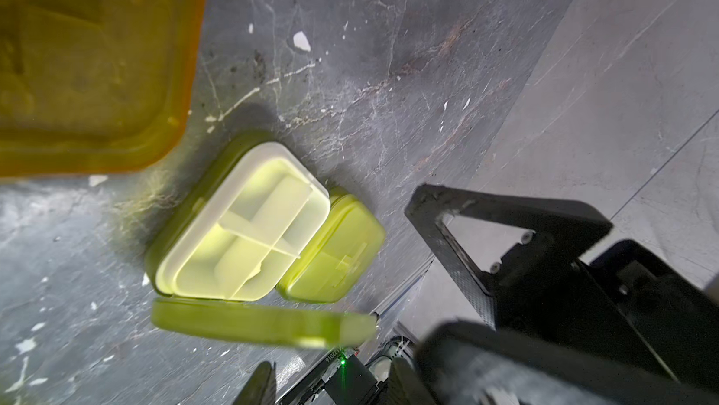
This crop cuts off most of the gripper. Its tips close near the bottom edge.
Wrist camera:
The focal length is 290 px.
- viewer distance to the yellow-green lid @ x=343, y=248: 7.1 inches.
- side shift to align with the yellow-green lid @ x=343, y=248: Right 0.3 inches.
